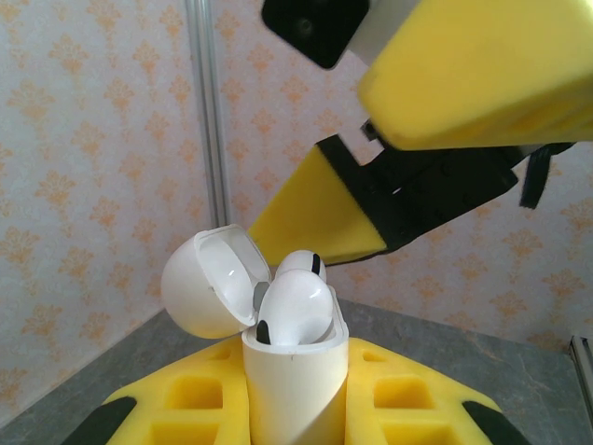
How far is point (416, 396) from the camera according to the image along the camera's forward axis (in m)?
0.068

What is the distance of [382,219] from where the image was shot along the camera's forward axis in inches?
6.62

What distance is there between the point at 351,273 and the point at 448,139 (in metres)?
0.734

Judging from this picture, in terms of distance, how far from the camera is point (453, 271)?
0.683m

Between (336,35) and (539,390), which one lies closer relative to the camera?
(336,35)

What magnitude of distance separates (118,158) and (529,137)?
2.159ft

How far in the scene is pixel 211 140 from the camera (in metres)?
0.794

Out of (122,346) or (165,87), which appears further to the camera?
(165,87)

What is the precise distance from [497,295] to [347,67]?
48.7 centimetres

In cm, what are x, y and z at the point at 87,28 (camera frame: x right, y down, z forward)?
(-31.3, -29.0, 54.0)

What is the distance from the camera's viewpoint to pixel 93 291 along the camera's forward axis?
2.027ft

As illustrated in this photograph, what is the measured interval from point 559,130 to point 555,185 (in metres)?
0.602

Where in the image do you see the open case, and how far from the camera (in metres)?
(296, 390), 0.063 metres

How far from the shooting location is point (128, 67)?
2.003ft

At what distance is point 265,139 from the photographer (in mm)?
762

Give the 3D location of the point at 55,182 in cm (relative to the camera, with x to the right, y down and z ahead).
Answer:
(-35.6, -5.9, 53.4)

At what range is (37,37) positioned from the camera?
48.5 cm

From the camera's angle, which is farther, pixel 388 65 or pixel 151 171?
pixel 151 171
